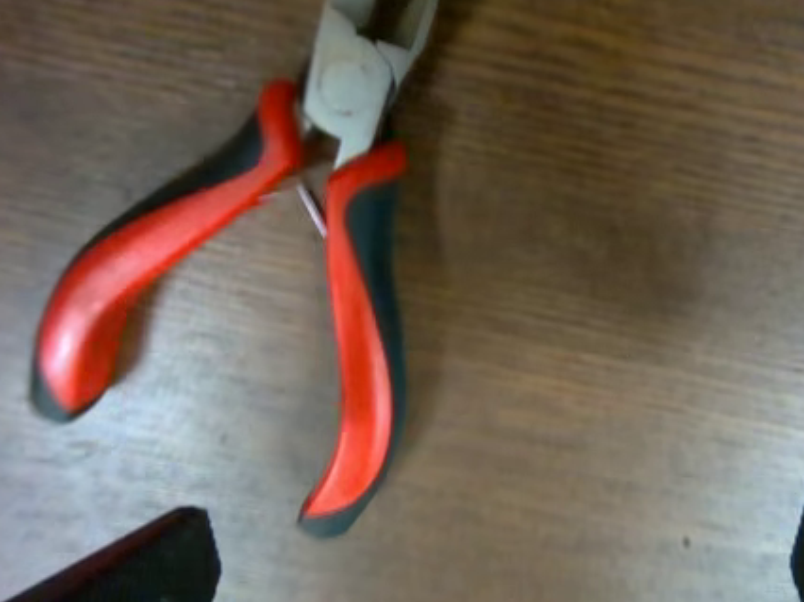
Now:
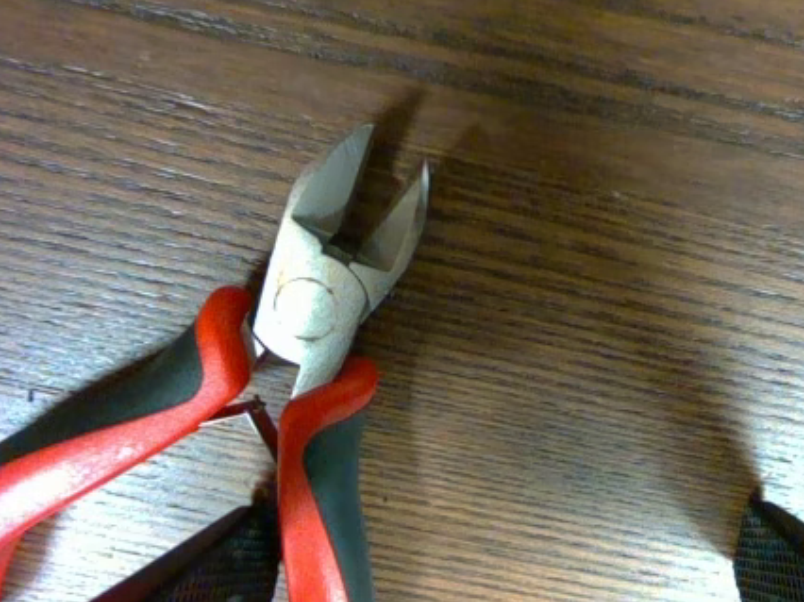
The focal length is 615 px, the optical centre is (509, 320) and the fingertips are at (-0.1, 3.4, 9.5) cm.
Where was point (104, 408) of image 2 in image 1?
[189, 182]
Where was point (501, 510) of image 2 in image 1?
[513, 293]
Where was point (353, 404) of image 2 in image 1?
[386, 173]
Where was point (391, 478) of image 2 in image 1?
[418, 263]
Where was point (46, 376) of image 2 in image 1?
[138, 177]
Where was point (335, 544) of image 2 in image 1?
[371, 297]
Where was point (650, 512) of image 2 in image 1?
[640, 293]
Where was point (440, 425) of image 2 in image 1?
[460, 213]
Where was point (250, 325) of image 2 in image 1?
[299, 104]
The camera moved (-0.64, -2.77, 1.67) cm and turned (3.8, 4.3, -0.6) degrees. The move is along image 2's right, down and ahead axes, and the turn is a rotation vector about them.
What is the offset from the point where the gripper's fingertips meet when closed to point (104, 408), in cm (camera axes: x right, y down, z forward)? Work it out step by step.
Same point in image 1: (189, 182)
Lens distortion: small
With the camera's turn undone = (189, 182) rotated by (-3.8, -4.3, 0.6) degrees = (134, 216)
Disparity in y = 216 - 408 = -192 px
Pixels from centre = 216 - 320 = -104 px
Depth = (focal length * move down - pixels from centre * move ahead) / disparity = (615 * (-2.77) - (-104) * 1.67) / (-192) = (-1703.55 - (-173.68)) / (-192) = -1529.87 / (-192) = 8.0 cm
Right of the camera = (x - centre x) * depth / focal length = (104 - 509) * 8.0 / 615 = -5.3 cm
Down from the camera = (y - centre y) * depth / focal length = (408 - 320) * 8.0 / 615 = 1.1 cm
From the fingertips = (right, down, depth) - fingertips = (-5.3, 1.1, 8.0) - (-0.1, 3.4, 9.5) = (-5.2, -2.3, -1.5) cm
Between the fingers? no
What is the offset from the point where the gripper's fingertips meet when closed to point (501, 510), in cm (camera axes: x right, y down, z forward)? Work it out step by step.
Same point in image 1: (513, 293)
Lens distortion: small
With the camera's turn undone = (513, 293) rotated by (-3.8, -4.3, 0.6) degrees = (467, 334)
Disparity in y = 334 - 510 = -176 px
Pixels from centre = 334 - 320 = 14 px
Depth = (focal length * move down - pixels from centre * move ahead) / disparity = (615 * (-2.77) - 14 * 1.67) / (-176) = (-1703.55 - 23.38) / (-176) = -1726.93 / (-176) = 9.8 cm
Right of the camera = (x - centre x) * depth / focal length = (501 - 509) * 9.8 / 615 = -0.1 cm
Down from the camera = (y - centre y) * depth / focal length = (510 - 320) * 9.8 / 615 = 3.0 cm
From the fingertips = (right, down, depth) - fingertips = (-0.1, 3.0, 9.8) - (-0.1, 3.4, 9.5) = (0.0, -0.4, 0.3) cm
Between the fingers? yes
